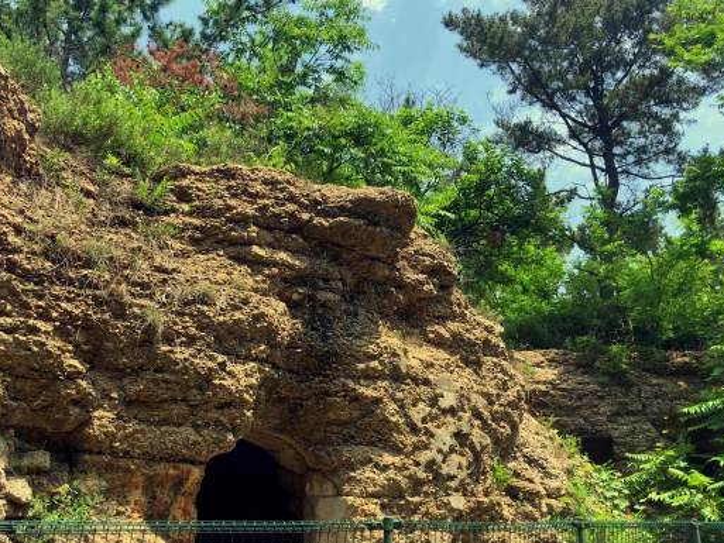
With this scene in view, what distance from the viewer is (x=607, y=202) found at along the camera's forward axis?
23.4 metres

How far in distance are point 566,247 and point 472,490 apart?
12.5 meters

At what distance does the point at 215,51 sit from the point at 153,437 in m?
16.9

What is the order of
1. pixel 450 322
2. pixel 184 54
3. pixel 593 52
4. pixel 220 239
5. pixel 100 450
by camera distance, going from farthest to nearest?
pixel 593 52 > pixel 184 54 > pixel 450 322 > pixel 220 239 > pixel 100 450

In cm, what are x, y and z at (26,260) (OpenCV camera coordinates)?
(-352, -12, 780)

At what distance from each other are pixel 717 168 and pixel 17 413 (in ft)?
55.3

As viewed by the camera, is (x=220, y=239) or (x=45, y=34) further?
(x=45, y=34)

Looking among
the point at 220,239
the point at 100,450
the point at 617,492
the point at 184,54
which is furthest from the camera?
the point at 184,54

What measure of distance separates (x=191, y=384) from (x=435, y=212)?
9485mm

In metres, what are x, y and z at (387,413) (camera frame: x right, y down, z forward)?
(0.32, 1.84, 9.76)

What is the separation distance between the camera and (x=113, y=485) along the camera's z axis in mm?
7968

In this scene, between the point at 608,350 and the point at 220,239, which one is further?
the point at 608,350

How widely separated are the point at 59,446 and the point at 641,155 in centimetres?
2262

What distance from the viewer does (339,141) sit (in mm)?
14572

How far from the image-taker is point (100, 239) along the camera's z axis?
28.7 feet

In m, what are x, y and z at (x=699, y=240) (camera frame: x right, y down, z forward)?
(8.43, -0.78, 19.23)

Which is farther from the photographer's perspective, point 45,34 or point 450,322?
point 45,34

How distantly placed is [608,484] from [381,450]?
6.99 metres

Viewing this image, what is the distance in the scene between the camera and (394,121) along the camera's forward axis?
16.7 metres

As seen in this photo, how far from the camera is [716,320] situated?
1802 cm

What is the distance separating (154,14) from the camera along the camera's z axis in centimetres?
2362

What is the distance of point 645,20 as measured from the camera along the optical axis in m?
25.2

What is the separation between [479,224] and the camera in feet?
64.3
